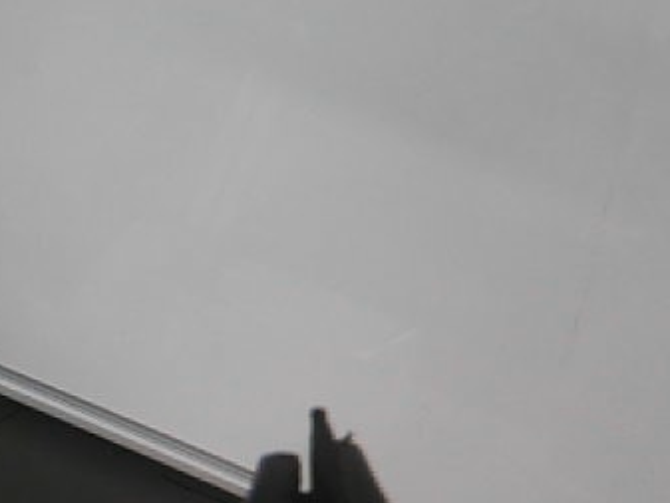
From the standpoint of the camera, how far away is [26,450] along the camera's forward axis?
124.3cm

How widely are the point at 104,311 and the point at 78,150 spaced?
86 millimetres

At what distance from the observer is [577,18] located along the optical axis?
0.38m

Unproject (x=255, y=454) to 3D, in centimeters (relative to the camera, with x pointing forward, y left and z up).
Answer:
(50.6, 4.1, -10.5)

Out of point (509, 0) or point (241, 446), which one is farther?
point (241, 446)

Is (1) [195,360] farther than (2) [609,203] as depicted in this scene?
Yes

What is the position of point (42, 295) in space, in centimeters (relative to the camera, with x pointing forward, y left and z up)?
(50.9, 15.3, -2.3)

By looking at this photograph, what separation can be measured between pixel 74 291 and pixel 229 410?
10.1 cm

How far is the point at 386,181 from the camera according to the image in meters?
0.43

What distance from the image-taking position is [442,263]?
0.44 meters

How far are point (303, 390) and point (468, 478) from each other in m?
0.09

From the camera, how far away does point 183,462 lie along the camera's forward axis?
519 mm

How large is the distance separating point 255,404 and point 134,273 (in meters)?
0.09

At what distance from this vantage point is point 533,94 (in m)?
0.40

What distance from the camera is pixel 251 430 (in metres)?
0.50

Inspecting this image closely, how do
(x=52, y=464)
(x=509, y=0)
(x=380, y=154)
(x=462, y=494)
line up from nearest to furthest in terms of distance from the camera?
(x=509, y=0) < (x=380, y=154) < (x=462, y=494) < (x=52, y=464)

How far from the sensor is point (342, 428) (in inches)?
19.09

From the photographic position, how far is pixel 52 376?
0.53 m

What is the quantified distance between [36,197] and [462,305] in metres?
0.22

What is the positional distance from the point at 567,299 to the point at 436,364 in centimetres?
6.9

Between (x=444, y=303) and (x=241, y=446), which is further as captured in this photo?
(x=241, y=446)

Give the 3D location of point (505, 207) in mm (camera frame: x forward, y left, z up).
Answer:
(419, -73, 19)

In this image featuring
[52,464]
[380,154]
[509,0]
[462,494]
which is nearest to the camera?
[509,0]
